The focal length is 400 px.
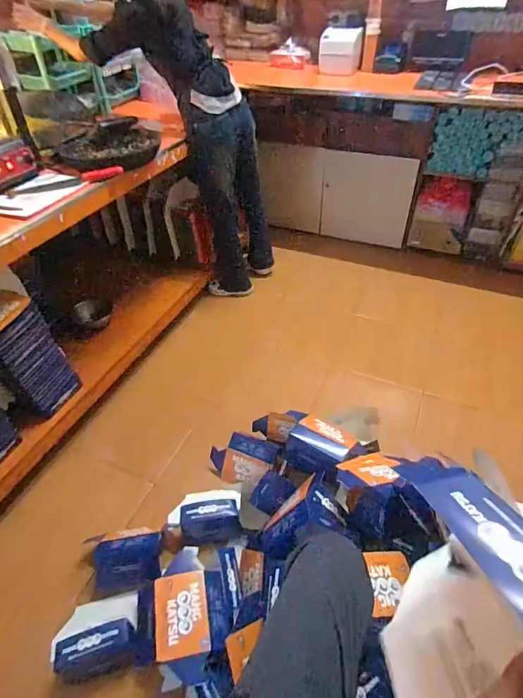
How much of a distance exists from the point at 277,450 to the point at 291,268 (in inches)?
43.90

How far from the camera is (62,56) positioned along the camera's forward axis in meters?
1.62

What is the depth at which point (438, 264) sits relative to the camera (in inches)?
96.70

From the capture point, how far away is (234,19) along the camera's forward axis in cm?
226.9

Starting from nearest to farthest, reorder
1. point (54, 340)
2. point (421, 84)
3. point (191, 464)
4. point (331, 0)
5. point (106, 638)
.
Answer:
1. point (106, 638)
2. point (54, 340)
3. point (191, 464)
4. point (421, 84)
5. point (331, 0)

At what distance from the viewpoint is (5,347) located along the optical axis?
1.28 meters

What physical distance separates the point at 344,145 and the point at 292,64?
48.7cm

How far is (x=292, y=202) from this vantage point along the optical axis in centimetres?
250.2

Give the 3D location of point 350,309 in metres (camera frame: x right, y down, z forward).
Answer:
(0.466, -0.208, 2.113)

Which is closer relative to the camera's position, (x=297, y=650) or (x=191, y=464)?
(x=297, y=650)

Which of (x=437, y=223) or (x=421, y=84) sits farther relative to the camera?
(x=437, y=223)

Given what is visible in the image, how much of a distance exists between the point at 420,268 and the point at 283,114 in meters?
1.22

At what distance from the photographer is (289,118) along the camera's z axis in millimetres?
2228

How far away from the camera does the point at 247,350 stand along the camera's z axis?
1.91 m

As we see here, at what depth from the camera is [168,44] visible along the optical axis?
1473mm

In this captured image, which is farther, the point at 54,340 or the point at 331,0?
the point at 331,0

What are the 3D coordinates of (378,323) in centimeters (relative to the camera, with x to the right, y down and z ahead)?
(59.2, -13.0, 204.8)

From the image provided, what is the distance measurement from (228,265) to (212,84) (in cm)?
81.0

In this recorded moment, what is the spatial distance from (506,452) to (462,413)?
21.0 cm

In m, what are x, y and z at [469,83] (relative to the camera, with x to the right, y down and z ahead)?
(0.905, -1.153, 1.755)

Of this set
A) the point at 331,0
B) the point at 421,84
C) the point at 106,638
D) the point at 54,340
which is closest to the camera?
the point at 106,638

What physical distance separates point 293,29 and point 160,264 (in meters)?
1.51

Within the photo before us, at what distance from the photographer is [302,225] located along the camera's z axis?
256.6cm
